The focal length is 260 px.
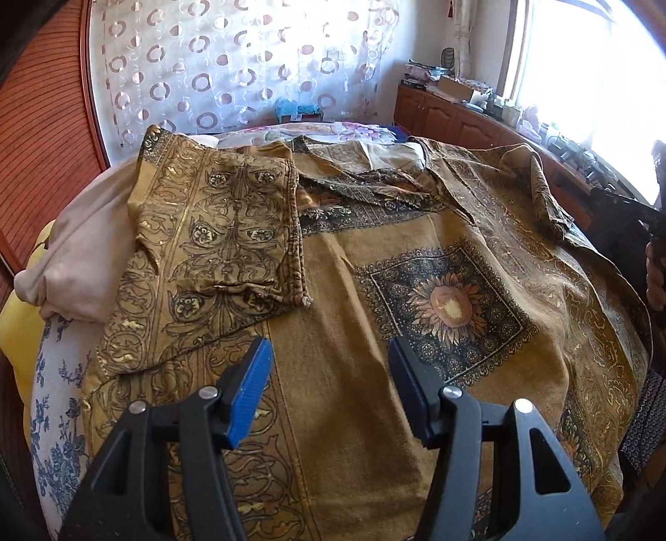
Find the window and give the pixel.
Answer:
(600, 79)

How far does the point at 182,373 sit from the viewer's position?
0.110 m

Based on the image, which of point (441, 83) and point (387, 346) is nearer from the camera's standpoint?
point (387, 346)

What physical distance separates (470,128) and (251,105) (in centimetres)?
149.1

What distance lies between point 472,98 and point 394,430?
1834mm

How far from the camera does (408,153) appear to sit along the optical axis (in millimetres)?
289

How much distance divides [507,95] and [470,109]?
1.504 ft

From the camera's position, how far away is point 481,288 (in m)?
0.156

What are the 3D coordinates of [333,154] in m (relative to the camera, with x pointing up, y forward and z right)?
(0.144, 0.277, 0.002)

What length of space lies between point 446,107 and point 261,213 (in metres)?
1.775

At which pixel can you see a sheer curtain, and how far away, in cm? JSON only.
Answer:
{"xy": [233, 67], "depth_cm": 121.0}

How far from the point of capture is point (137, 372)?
10.4 centimetres

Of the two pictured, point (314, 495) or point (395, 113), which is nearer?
point (314, 495)

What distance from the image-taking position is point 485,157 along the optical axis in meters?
0.307

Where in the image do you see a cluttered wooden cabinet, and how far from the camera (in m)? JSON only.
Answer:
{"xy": [458, 121], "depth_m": 1.281}

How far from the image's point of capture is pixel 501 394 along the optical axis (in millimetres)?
107

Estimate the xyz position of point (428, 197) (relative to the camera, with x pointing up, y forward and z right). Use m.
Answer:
(0.075, 0.225, 0.094)

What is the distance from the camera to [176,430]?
2.18 inches

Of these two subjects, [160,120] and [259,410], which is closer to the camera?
[259,410]

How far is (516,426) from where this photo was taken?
0.049 meters
